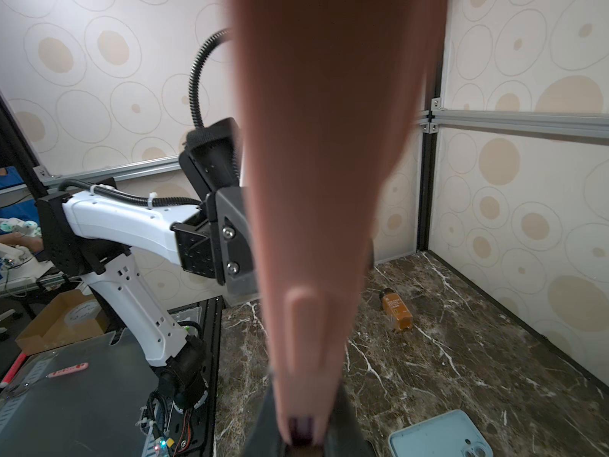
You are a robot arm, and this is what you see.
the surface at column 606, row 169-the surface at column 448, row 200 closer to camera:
surface at column 606, row 169
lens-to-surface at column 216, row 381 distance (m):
0.58
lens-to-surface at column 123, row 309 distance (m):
0.42
